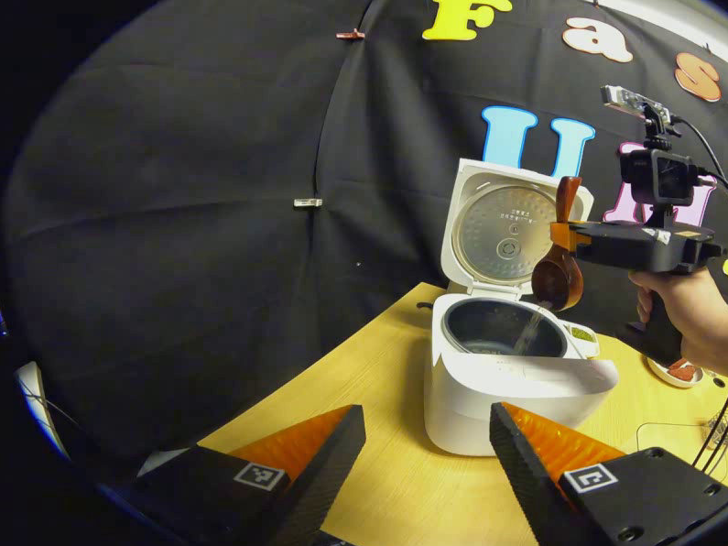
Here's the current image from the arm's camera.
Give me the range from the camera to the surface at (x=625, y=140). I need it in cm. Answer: Looking through the camera, the surface at (x=625, y=140) is about 48.7 centimeters away.
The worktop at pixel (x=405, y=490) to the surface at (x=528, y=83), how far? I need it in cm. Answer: Measured point to point, the worktop at pixel (x=405, y=490) and the surface at (x=528, y=83) are 105.8 centimeters apart.
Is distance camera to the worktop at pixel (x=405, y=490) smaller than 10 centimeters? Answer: no
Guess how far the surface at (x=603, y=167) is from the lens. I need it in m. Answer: The surface at (x=603, y=167) is at a depth of 0.558 meters.
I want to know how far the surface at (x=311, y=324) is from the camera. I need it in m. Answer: The surface at (x=311, y=324) appears at a camera distance of 1.104 meters.
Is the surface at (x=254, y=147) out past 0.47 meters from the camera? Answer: yes
